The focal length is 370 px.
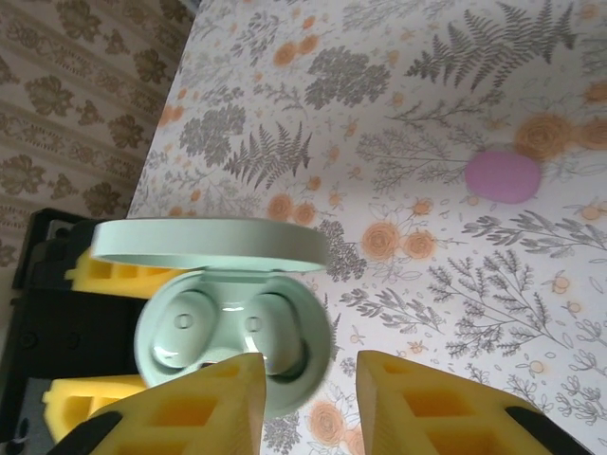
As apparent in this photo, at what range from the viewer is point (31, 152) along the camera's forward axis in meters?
0.614

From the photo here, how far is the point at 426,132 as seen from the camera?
0.389m

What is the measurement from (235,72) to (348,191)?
1.050 ft

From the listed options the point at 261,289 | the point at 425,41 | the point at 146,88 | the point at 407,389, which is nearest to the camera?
the point at 407,389

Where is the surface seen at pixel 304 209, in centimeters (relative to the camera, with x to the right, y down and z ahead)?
(-0.2, -2.2, 45.5)

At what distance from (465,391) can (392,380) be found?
0.53 inches

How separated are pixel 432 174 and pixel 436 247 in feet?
0.247

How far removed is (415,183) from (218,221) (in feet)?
1.101

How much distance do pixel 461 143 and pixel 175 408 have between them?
364mm

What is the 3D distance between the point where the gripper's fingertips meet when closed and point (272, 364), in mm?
11

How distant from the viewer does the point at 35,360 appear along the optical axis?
13.5 centimetres

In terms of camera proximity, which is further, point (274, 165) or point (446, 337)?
point (274, 165)

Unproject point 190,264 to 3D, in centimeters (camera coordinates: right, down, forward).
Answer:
(-3.5, 1.1, 11.0)

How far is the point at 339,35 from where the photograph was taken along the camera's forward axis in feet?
1.614

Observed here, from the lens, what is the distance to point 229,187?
541mm

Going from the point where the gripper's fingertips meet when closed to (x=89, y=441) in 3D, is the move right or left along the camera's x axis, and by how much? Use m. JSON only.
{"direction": "left", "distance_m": 0.034}

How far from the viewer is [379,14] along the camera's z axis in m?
0.460

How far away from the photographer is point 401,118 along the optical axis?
40.9 cm

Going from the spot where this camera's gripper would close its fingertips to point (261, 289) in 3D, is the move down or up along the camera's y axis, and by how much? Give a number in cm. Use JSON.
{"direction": "up", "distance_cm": 1.8}

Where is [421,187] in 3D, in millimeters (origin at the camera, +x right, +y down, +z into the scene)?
(118, -41, 378)

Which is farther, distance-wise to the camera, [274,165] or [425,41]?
[274,165]

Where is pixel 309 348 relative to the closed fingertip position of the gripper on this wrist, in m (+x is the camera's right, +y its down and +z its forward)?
(0.000, -0.003, 0.007)

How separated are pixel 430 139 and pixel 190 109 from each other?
0.441m

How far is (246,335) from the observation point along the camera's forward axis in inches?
3.87

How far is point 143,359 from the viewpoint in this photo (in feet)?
0.354

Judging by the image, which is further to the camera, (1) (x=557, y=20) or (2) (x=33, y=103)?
(2) (x=33, y=103)

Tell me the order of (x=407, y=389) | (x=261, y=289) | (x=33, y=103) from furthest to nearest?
(x=33, y=103), (x=261, y=289), (x=407, y=389)
